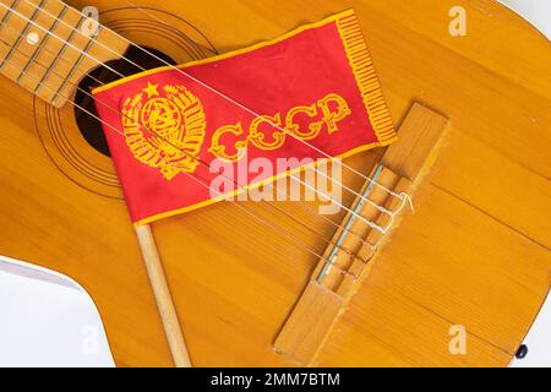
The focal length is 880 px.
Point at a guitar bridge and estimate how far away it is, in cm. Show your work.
Location: (363, 235)
Opposite edges: (289, 358), (436, 113)
Size in the image = sqrt((436 - 289)^2 + (358 - 113)^2) = 286 px
Real size ≈ 17.9 cm
Depth = focal length * real size / size in the image = 880 * 17.9 / 286 = 55.1 cm
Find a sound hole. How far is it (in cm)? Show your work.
Location: (108, 77)
Opposite edges: (78, 129), (145, 47)
Size in the image = sqrt((145 - 78)^2 + (129 - 47)^2) = 106 px
Real size ≈ 6.8 cm
Depth = focal length * real size / size in the image = 880 * 6.8 / 106 = 56.5 cm
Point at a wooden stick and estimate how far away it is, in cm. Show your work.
Location: (163, 297)
Opposite edges: (141, 226), (184, 366)
Size in the image = sqrt((184 - 141)^2 + (366 - 226)^2) = 146 px
Real size ≈ 9.4 cm
Depth = focal length * real size / size in the image = 880 * 9.4 / 146 = 56.7 cm
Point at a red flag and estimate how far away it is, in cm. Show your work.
Location: (243, 114)
Opposite edges: (113, 156), (375, 75)
Size in the image = sqrt((375 - 113)^2 + (156 - 75)^2) = 274 px
Real size ≈ 17.6 cm
Depth = focal length * real size / size in the image = 880 * 17.6 / 274 = 56.5 cm
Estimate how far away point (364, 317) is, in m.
0.56
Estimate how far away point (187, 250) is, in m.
0.56
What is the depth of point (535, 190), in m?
0.56
